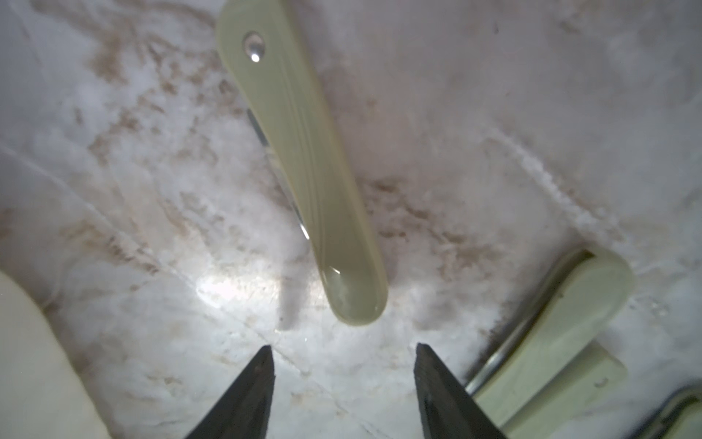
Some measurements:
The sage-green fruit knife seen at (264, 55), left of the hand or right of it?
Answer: left
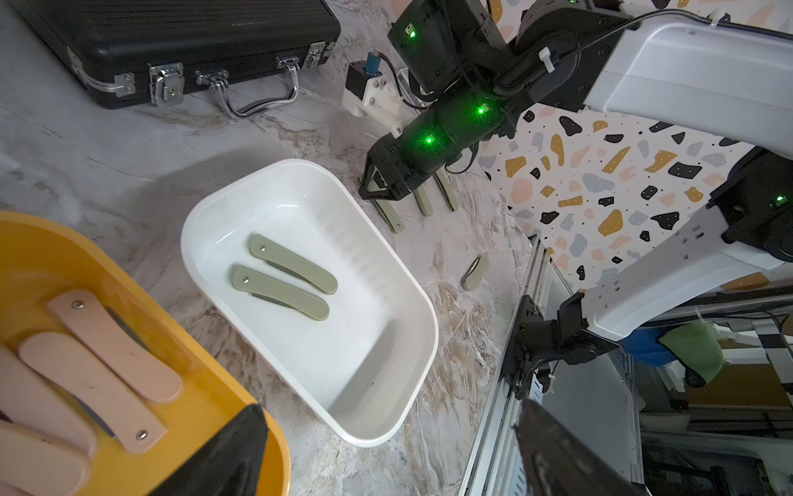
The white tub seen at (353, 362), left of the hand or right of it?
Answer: left
